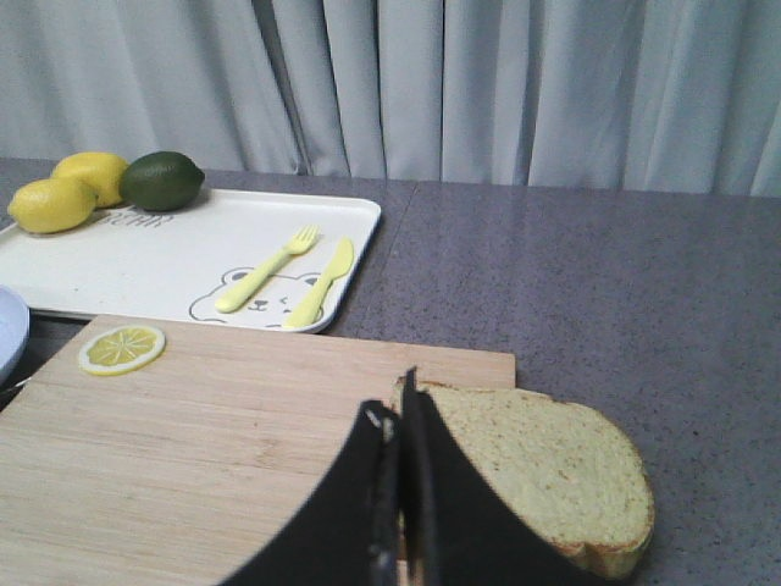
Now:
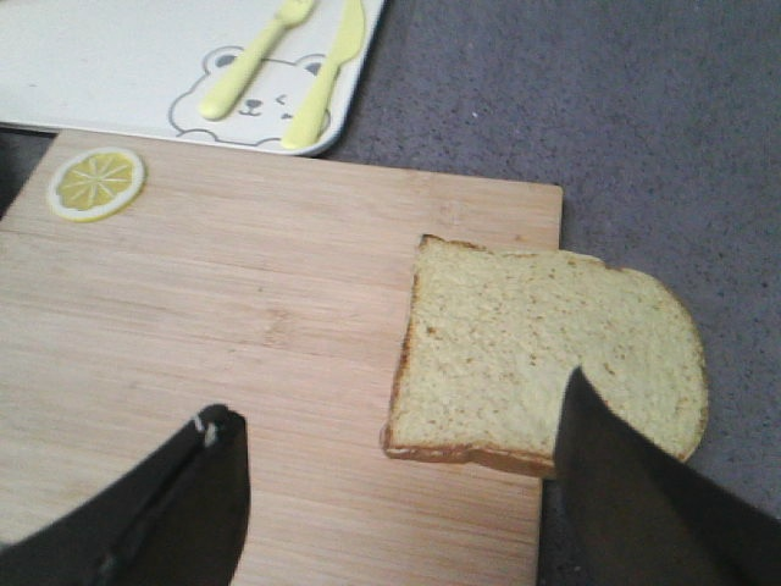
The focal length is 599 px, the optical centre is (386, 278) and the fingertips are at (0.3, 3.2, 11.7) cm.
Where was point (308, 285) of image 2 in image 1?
[298, 420]
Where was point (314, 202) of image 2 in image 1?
[307, 362]
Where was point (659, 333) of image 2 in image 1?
[603, 449]
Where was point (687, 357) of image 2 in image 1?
[630, 467]
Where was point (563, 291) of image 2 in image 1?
[519, 417]
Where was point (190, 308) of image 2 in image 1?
[192, 438]
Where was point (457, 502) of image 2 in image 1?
out of view
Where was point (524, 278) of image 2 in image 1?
[485, 407]
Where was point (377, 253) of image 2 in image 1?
[360, 398]
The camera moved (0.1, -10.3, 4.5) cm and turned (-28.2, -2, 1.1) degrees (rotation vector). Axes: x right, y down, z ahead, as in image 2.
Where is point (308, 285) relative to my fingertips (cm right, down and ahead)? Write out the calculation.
In image 1: (298, 420)
Lens distortion: small
Corrected for the turn = (298, 420) rotated by (28.2, 2, -1.1) degrees = (319, 121)
Shift in y = 121 − 285 = -164 px
Pixels from centre = 121 − 278 = -157 px
Depth = (focal length × move down − pixels from centre × move ahead) ÷ shift = (599 × (-10.3) − (-157) × 4.5) ÷ (-164) = (-6169.7 − (-706.5)) ÷ (-164) = -5463.2 ÷ (-164) = 33.3 cm
Right of the camera = (x − centre x) × depth ÷ focal length = (308 − 386) × 33.3 ÷ 599 = -4.3 cm
Down from the camera = (y − centre y) × depth ÷ focal length = (285 − 278) × 33.3 ÷ 599 = 0.4 cm
Offset = (right, down, depth) − fingertips = (-4.3, 0.4, 33.3) − (0.3, 3.2, 11.7) = (-4.6, -2.8, 21.6) cm
Would closing now pinch that exact spot? no
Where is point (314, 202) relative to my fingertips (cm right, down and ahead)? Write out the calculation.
In image 1: (307, 362)
Lens distortion: small
Corrected for the turn = (307, 362) rotated by (28.2, 2, -1.1) degrees = (324, 59)
Shift in y = 59 − 202 = -143 px
Pixels from centre = 59 − 278 = -219 px
Depth = (focal length × move down − pixels from centre × move ahead) ÷ shift = (599 × (-10.3) − (-219) × 4.5) ÷ (-143) = (-6169.7 − (-985.5)) ÷ (-143) = -5184.2 ÷ (-143) = 36.3 cm
Right of the camera = (x − centre x) × depth ÷ focal length = (314 − 386) × 36.3 ÷ 599 = -4.4 cm
Down from the camera = (y − centre y) × depth ÷ focal length = (202 − 278) × 36.3 ÷ 599 = -4.6 cm
Offset = (right, down, depth) − fingertips = (-4.4, -4.6, 36.3) − (0.3, 3.2, 11.7) = (-4.7, -7.8, 24.6) cm
Would closing now pinch that exact spot? no
